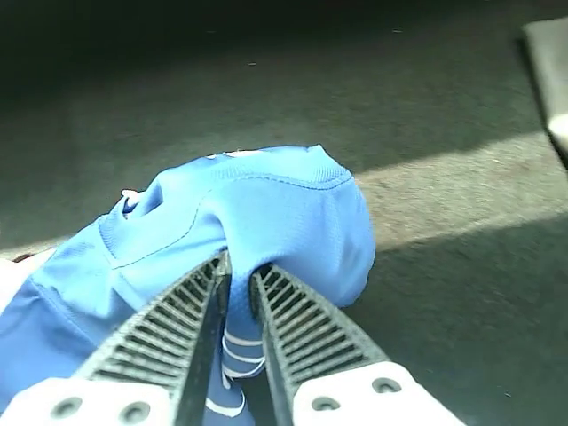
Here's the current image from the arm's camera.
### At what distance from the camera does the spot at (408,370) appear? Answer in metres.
0.303 m

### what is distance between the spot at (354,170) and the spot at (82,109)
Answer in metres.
0.248 m

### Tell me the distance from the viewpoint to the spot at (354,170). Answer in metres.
0.342 m

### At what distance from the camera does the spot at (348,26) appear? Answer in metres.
0.377 m

